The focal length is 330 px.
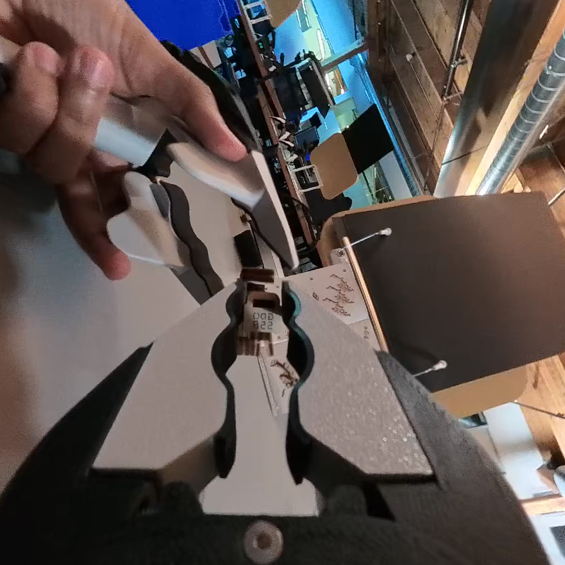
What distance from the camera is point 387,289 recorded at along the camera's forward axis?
1.640 feet

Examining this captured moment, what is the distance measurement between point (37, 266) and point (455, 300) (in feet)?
1.708

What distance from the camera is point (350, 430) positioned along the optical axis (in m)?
0.069

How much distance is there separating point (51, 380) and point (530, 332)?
24.33 inches

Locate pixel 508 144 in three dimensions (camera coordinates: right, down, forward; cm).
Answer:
(218.1, -130.6, 351.3)

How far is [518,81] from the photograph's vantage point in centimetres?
335.4

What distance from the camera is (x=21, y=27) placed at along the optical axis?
14.4 centimetres

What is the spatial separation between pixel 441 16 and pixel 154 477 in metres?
6.794

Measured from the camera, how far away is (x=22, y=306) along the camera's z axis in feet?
0.489

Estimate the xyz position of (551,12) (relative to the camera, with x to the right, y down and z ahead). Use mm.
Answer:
(1976, -1972, 2798)

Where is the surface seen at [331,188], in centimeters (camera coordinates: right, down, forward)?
(28.4, -54.5, 208.0)

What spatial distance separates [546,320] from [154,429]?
2.140 feet

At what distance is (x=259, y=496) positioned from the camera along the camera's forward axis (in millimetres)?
292

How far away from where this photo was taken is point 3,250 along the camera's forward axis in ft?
0.496

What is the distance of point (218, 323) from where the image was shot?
102 mm

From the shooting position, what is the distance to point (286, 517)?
50mm

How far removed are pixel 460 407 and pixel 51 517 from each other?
51.5 centimetres
